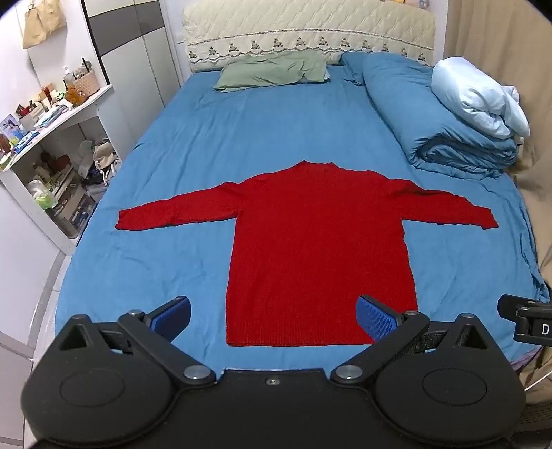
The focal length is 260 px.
(1) At which pixel can you see the red sweater, and how far away, in millimetres?
Solution: x=319, y=249, 604 millimeters
(2) Can you tell if pixel x=164, y=60 is closer to the camera than pixel x=240, y=125? True or false?
Solution: false
(3) Locate the blue bed sheet and estimate the distance from the camera (millimetres).
Solution: x=207, y=145, 911 millimeters
